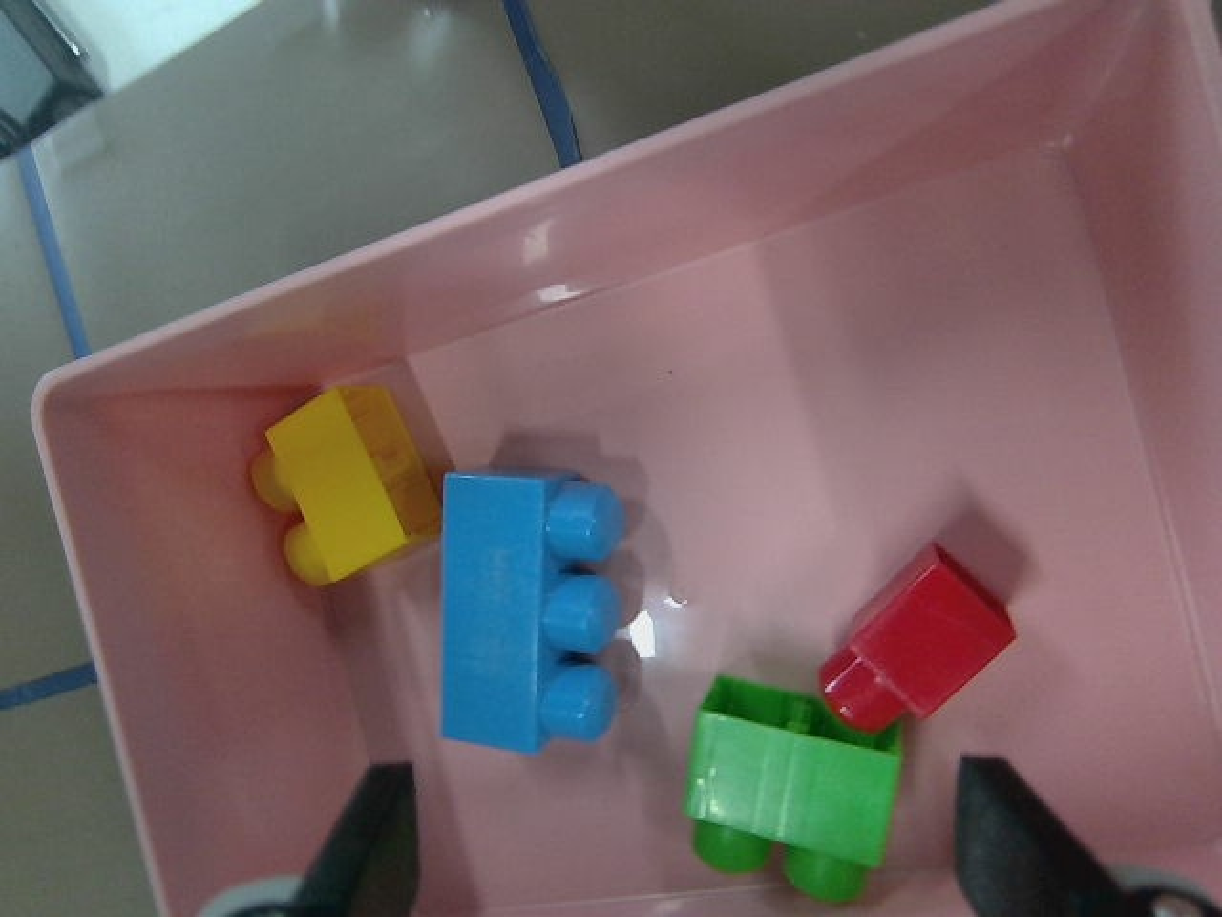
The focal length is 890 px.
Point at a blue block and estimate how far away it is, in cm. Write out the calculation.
Position in the image: (527, 616)
Opposite edges: (531, 751), (534, 472)
Size in pixels = √((534 − 531)² + (751 − 472)²) = 279 px
Physical size ≈ 9.7 cm
Depth = focal length × physical size / size in pixels = 890 × 9.7 / 279 = 30.9 cm
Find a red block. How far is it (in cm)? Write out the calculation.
Position in the image: (930, 629)
Opposite edges: (842, 719), (979, 582)
Size in pixels = √((979 − 842)² + (719 − 582)²) = 194 px
Physical size ≈ 5.8 cm
Depth = focal length × physical size / size in pixels = 890 × 5.8 / 194 = 26.6 cm
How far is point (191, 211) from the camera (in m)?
0.38
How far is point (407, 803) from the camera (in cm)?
13.9
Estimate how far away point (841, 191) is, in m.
0.27
